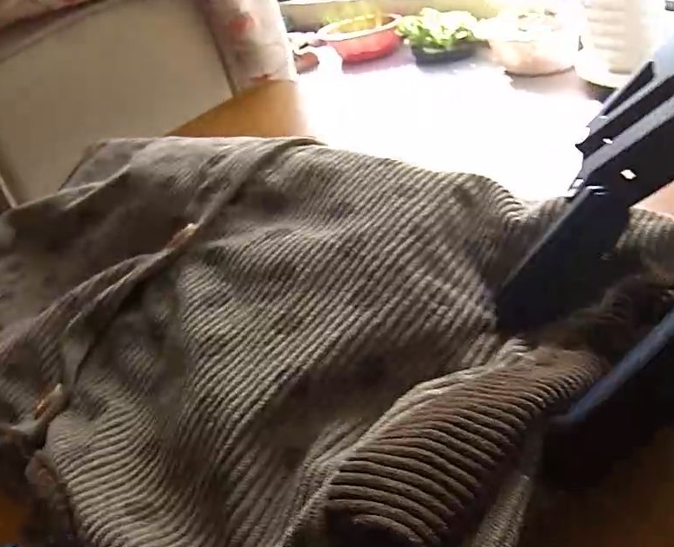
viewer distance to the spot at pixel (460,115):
41 cm
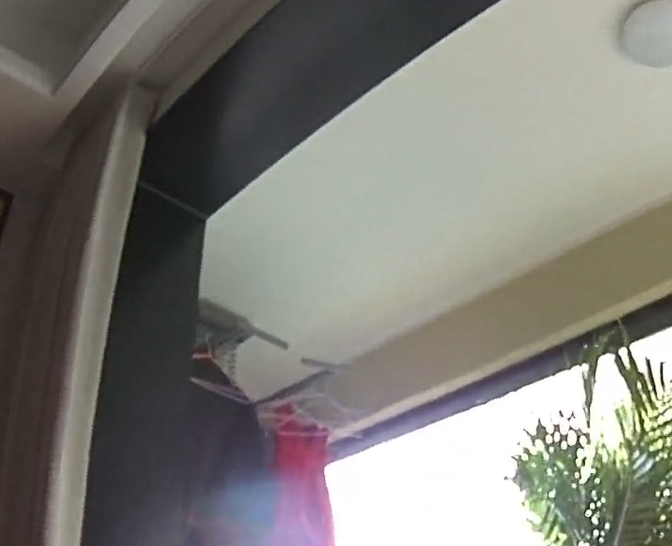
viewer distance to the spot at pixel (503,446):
256 cm
